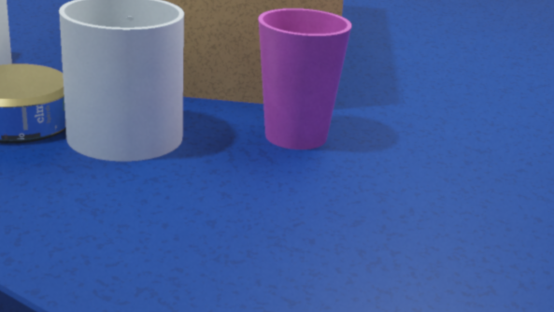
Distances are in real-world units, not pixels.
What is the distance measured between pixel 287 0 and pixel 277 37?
0.095 meters

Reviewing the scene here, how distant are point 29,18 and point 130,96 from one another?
0.376 meters

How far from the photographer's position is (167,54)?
0.594 metres

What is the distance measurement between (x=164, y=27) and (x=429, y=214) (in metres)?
0.223

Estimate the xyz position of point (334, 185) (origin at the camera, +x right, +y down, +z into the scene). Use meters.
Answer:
(0.041, 0.021, 0.595)

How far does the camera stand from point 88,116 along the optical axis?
0.599 meters

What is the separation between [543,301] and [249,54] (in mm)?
341

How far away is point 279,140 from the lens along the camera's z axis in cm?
64.8

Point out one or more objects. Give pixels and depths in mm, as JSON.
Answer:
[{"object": "can", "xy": [11, 103], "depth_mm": 609}, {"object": "mug", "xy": [122, 77], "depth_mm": 582}, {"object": "cup", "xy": [301, 74], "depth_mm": 614}]

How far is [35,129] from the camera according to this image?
2.043 feet

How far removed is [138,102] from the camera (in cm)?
59.3

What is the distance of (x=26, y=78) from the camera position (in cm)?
65.1

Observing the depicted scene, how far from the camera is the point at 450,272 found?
19.62 inches

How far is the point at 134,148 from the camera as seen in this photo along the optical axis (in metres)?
0.607

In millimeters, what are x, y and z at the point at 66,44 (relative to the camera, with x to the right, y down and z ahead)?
(-146, -78, 590)
